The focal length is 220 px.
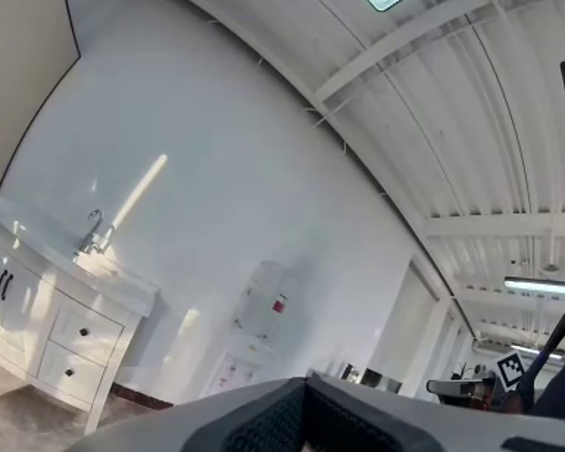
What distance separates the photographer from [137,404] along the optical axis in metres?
1.123

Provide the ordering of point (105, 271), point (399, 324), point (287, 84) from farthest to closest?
point (399, 324), point (287, 84), point (105, 271)

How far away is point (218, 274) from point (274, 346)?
77.2cm

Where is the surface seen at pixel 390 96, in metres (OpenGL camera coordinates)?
(0.879, 1.140, -1.701)

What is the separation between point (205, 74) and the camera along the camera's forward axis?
1665 millimetres

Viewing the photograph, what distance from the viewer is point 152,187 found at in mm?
1420

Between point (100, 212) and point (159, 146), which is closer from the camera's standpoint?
point (100, 212)

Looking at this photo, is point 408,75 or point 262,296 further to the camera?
point 408,75

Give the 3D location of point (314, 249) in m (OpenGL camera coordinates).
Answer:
(0.282, -0.207, -1.971)

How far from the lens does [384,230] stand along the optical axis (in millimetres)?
2490

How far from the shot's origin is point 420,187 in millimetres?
2290

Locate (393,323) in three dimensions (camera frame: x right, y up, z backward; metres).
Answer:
(1.582, -1.345, -2.714)

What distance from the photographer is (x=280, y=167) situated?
1902 millimetres

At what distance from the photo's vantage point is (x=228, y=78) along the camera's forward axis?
1757mm

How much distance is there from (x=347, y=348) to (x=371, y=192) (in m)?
1.758

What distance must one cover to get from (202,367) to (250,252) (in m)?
0.946

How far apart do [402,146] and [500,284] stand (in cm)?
287.2

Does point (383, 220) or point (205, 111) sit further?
point (383, 220)

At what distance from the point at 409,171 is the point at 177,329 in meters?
2.614

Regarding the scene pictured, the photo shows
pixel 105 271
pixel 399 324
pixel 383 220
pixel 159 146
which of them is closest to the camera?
pixel 105 271

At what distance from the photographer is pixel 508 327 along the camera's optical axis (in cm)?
298.6

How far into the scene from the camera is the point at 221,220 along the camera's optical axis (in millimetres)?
1621

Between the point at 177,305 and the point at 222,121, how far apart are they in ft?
4.586
